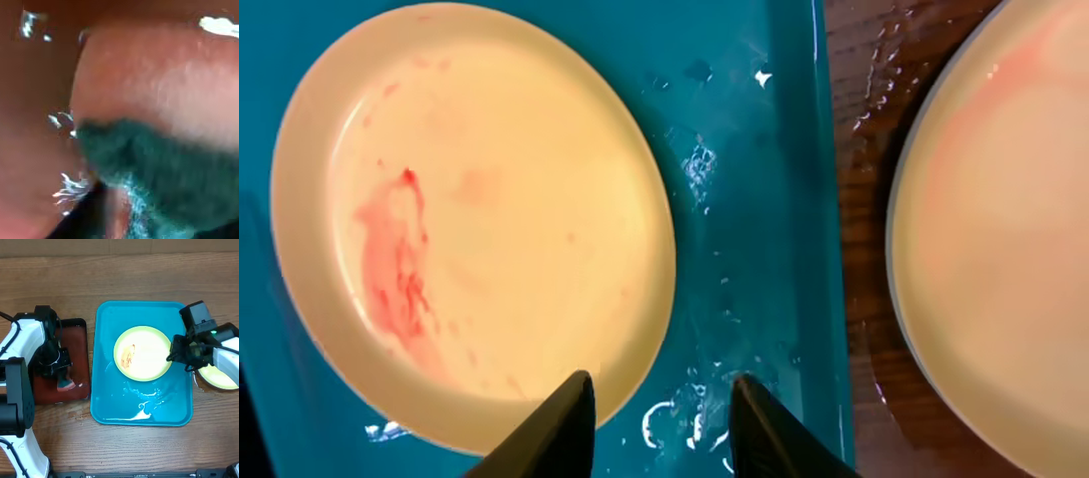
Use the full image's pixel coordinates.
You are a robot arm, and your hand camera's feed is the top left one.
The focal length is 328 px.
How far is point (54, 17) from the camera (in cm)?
6.5
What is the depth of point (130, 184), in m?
0.07
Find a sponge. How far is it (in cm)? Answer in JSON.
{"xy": [214, 128], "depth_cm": 6.8}
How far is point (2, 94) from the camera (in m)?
0.08
